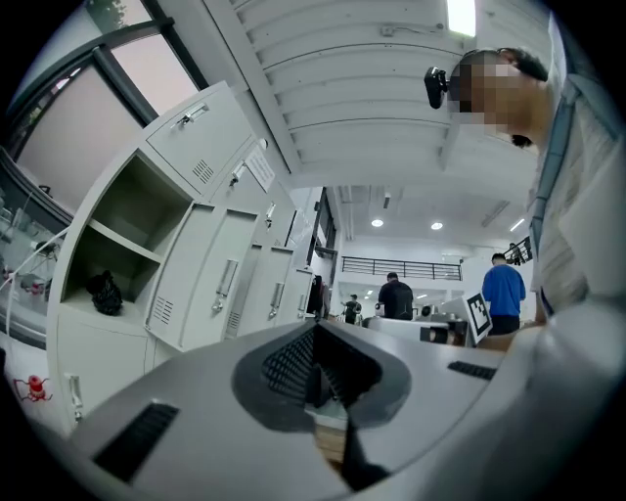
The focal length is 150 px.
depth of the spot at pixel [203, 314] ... 12 in
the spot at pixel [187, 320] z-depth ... 11 in
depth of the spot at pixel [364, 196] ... 189 in
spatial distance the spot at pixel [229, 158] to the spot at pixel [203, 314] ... 23 in
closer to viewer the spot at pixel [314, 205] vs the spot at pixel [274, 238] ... the spot at pixel [274, 238]
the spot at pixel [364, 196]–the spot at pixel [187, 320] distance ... 212 in
